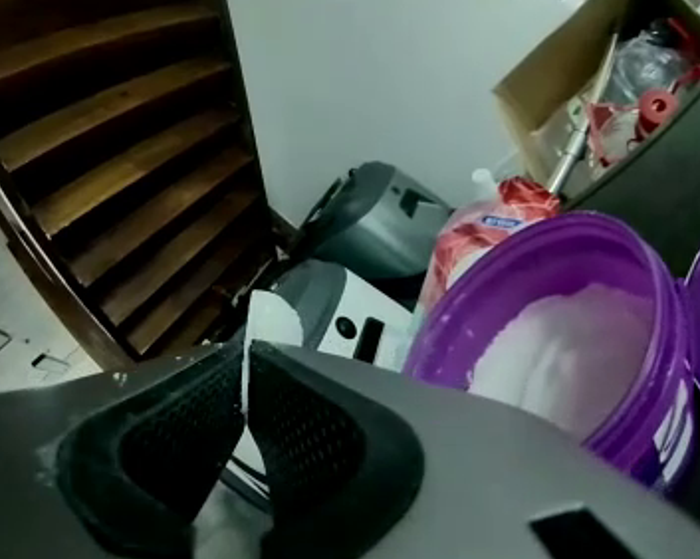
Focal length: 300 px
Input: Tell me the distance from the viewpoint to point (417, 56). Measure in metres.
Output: About 1.036 m from the camera.
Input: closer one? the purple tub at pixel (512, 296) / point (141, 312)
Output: The purple tub at pixel (512, 296) is closer.
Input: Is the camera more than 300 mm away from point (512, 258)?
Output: No
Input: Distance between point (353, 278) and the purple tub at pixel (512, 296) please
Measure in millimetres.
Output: Just about 572 mm.
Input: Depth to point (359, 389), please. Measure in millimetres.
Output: Approximately 79 mm.
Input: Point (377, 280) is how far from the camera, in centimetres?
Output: The depth is 117.5 cm.
